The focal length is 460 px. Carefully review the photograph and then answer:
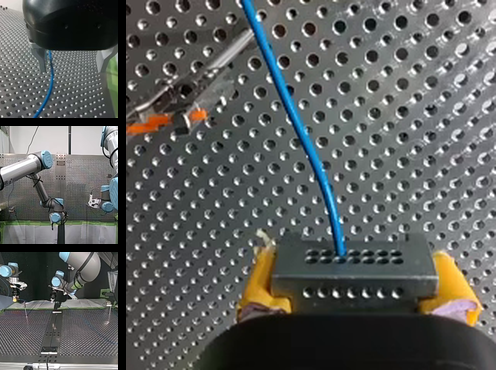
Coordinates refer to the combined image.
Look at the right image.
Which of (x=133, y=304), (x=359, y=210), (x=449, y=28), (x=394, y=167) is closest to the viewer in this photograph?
(x=449, y=28)

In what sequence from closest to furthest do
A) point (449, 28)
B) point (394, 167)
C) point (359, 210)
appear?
point (449, 28), point (394, 167), point (359, 210)

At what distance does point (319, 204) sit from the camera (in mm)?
375

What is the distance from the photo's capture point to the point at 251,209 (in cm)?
38.4

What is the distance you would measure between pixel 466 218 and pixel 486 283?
0.072 metres

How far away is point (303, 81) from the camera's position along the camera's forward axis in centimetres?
32.7

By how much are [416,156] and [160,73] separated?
192 mm

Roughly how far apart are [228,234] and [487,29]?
25.5 cm

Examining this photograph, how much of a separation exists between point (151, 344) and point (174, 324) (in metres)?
0.041

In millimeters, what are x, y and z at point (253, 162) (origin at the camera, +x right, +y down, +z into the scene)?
(-44, -17, 363)

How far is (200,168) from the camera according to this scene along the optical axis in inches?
14.82

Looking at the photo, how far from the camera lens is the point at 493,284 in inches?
15.55

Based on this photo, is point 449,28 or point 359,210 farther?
point 359,210

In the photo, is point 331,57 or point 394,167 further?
point 394,167

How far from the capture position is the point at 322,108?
1.099 ft

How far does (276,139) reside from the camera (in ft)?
1.151

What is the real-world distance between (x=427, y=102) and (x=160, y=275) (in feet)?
0.923

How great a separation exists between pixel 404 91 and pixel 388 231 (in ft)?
0.392

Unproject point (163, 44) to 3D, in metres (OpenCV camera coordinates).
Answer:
(-0.099, -0.096, 0.329)

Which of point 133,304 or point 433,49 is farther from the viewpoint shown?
point 133,304

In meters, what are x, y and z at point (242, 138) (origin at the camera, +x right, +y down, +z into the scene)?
(-0.051, -0.035, 0.354)

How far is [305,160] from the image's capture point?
1.171ft

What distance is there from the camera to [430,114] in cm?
32.9
